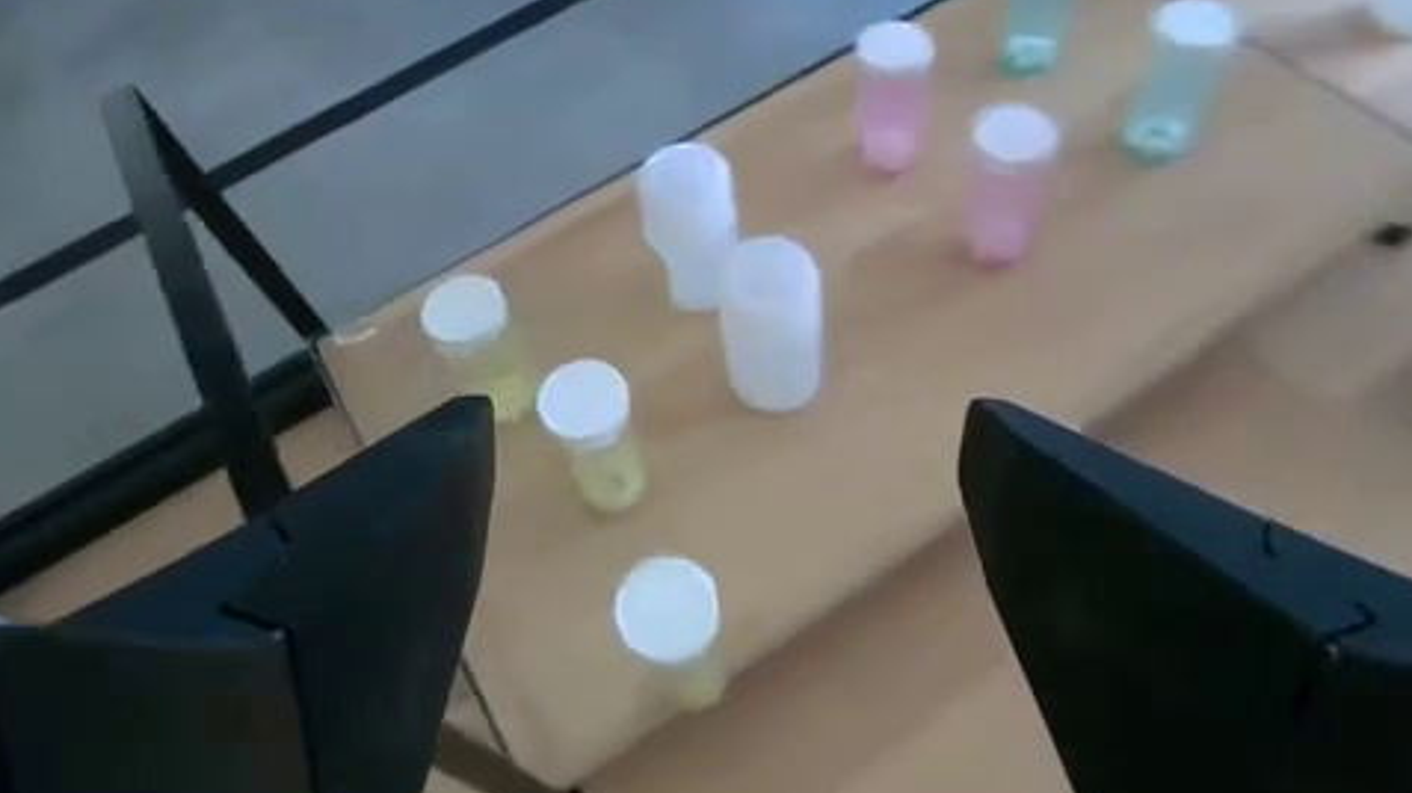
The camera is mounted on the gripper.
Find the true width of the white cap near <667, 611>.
26 millimeters.
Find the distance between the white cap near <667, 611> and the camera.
242 millimeters.
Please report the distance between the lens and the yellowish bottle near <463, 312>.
310 millimeters.
